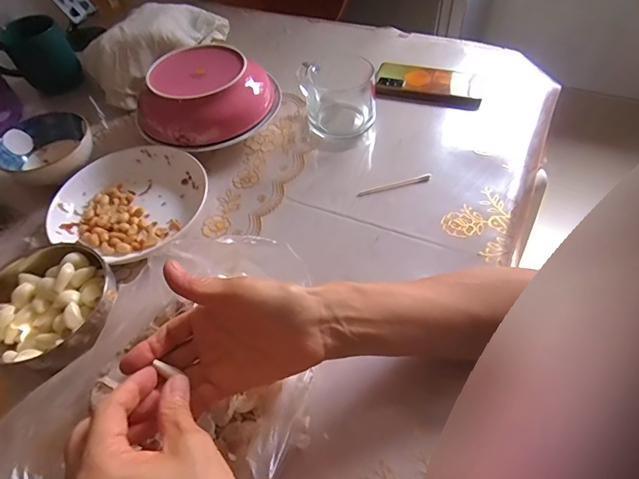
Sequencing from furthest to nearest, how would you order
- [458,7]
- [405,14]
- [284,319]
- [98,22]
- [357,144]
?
[405,14] → [458,7] → [98,22] → [357,144] → [284,319]

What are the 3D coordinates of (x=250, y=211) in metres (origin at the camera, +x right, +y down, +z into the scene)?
(-0.082, -0.034, 0.485)

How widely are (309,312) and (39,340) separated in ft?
0.819

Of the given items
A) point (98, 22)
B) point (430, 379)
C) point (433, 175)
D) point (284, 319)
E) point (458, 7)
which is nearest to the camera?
point (284, 319)

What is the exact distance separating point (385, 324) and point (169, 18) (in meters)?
0.610

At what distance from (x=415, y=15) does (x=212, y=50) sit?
0.990m

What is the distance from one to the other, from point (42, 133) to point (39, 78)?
200 mm

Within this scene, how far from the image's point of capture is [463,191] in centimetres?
47.0

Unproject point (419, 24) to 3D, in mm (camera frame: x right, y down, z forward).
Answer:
(328, -701, 1305)

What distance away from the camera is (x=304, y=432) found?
327 mm

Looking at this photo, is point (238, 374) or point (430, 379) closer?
point (238, 374)

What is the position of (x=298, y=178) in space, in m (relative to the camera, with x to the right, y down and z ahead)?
(-0.026, -0.077, 0.508)

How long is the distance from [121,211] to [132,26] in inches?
12.32

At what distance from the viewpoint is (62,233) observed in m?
0.455

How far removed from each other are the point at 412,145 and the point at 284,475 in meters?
0.409

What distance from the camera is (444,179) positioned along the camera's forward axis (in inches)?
18.90

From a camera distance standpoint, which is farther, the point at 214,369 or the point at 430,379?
the point at 430,379

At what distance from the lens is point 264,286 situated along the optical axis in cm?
27.3

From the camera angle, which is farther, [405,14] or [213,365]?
[405,14]

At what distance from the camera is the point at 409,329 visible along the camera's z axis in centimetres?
30.4

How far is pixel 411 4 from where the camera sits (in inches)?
49.42

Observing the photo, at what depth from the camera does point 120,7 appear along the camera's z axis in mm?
840

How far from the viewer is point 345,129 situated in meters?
0.598
